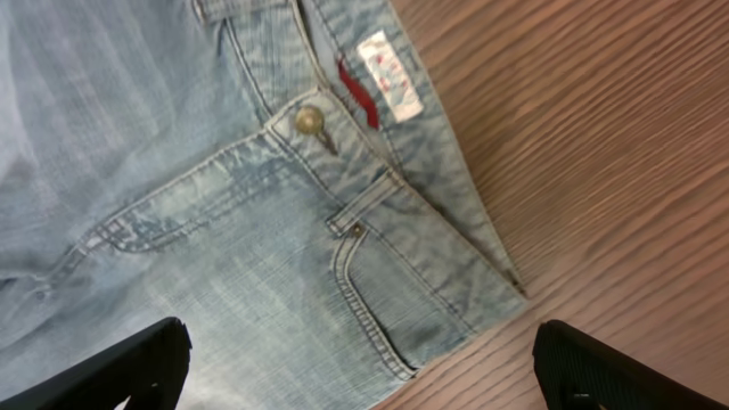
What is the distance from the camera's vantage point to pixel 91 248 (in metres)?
0.266

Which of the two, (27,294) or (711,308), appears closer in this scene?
(711,308)

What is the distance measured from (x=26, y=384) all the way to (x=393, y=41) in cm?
38.8

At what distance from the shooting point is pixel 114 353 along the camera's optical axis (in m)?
0.071

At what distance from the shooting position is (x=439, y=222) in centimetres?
24.0

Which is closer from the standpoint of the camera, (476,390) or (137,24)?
(137,24)

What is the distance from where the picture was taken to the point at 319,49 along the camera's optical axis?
0.732ft

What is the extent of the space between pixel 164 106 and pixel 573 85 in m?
0.254

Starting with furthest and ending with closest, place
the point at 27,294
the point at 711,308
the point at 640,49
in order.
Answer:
the point at 27,294, the point at 711,308, the point at 640,49

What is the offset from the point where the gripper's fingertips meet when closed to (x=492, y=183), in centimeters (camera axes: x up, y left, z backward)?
(4.7, -8.3, -13.9)

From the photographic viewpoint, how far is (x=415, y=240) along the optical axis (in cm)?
24.5

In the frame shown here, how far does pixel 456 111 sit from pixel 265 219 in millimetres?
142

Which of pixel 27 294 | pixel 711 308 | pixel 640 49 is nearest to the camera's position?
pixel 640 49

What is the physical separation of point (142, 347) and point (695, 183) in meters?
0.293

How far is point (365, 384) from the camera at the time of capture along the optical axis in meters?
0.272

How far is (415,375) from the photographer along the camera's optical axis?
0.875ft

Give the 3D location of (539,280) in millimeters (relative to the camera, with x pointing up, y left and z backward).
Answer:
(-52, -119, -246)

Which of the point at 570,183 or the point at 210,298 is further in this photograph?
the point at 210,298

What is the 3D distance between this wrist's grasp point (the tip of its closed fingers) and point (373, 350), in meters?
0.184

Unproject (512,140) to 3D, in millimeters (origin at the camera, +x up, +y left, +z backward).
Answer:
(39, -93, -227)

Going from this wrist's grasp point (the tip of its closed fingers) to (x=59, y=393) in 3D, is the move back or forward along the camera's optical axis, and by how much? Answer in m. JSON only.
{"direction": "back", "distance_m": 0.037}

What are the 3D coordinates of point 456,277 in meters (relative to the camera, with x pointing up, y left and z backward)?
(-0.049, -0.064, -0.247)

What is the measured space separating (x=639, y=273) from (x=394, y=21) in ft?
0.735

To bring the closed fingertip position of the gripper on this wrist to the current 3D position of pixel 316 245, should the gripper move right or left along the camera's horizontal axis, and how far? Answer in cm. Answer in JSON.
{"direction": "left", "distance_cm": 3.0}

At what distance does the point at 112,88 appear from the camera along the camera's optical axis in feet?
0.782

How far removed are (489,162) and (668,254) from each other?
0.130 metres

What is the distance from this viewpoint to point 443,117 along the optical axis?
227mm
